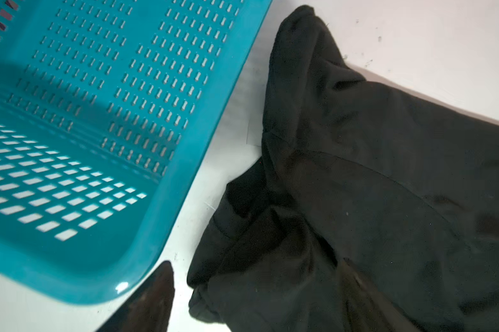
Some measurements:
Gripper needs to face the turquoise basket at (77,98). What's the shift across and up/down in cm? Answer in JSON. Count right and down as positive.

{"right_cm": -17, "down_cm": -4}

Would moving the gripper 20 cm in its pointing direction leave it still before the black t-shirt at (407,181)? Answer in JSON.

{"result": false}

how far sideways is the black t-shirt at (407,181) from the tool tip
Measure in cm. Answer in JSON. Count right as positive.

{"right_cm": 14}

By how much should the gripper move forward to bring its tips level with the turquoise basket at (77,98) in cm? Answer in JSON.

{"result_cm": 15}

